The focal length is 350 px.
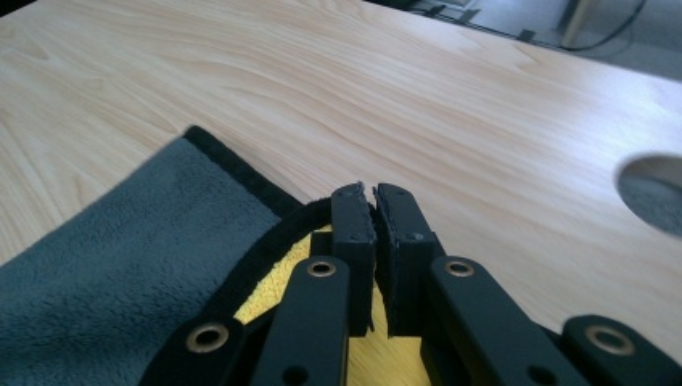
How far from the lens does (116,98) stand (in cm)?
25.0

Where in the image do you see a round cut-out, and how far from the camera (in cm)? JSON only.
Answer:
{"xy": [652, 188], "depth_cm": 17.4}

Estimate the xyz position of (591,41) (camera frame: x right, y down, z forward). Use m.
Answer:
(0.877, -0.531, 1.213)

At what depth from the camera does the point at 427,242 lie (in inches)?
3.02

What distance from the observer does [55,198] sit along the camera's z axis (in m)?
0.200

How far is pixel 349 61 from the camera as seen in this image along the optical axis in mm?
246

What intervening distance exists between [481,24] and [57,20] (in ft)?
4.689

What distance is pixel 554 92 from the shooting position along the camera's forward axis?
0.678 feet

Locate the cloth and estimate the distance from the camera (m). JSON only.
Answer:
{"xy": [121, 258], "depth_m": 0.168}

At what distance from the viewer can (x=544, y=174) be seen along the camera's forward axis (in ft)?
0.570

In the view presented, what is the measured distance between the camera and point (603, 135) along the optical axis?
0.184m

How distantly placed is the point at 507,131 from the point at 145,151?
21.4 cm

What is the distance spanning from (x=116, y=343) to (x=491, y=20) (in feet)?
5.333

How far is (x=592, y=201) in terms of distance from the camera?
16.2 cm

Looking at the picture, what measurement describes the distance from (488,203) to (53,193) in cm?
24.0

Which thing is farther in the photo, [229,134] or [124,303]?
[229,134]

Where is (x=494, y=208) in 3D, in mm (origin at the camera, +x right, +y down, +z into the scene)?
(73, 7, 166)

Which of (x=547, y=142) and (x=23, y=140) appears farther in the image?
(x=23, y=140)
